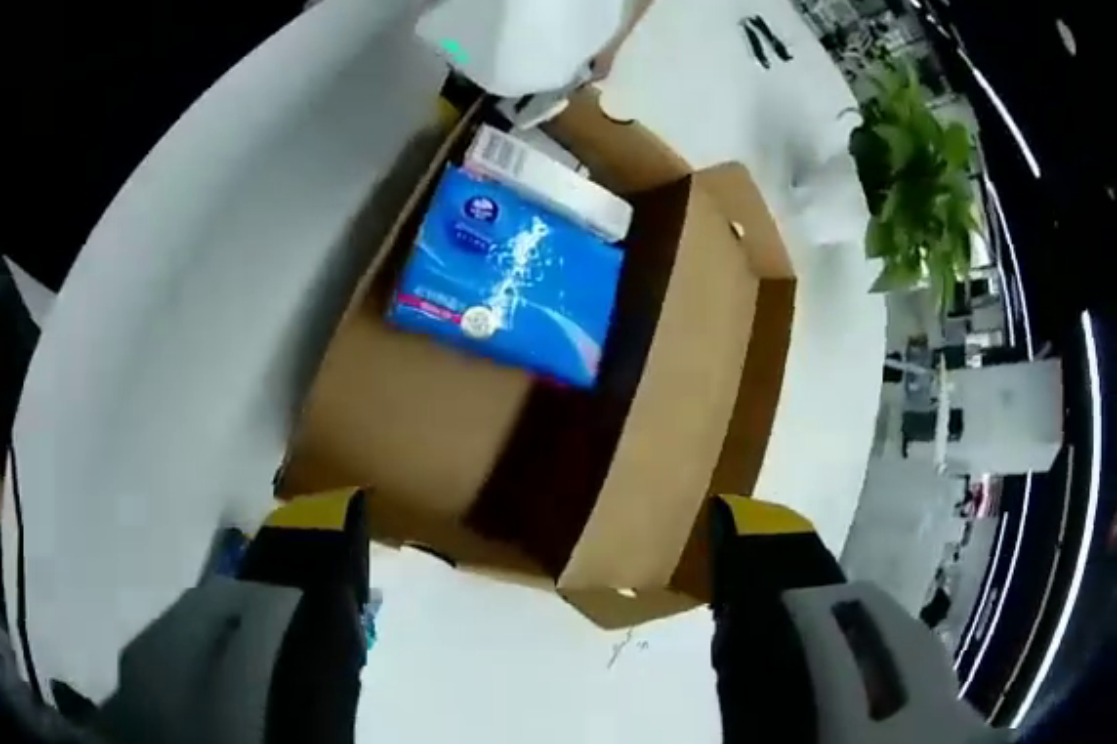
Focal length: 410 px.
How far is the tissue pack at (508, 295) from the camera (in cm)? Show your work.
Physical size ≈ 9.7 cm
Edge pixels: (487, 357), (539, 205)
Apparent size = √((539 - 487)² + (357 - 205)²) = 161 px
Distance = focal length · physical size / apparent size = 410 · 9.7 / 161 = 24.7 cm
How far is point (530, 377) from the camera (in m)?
0.29
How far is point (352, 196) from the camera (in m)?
0.26
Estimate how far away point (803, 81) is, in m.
0.72
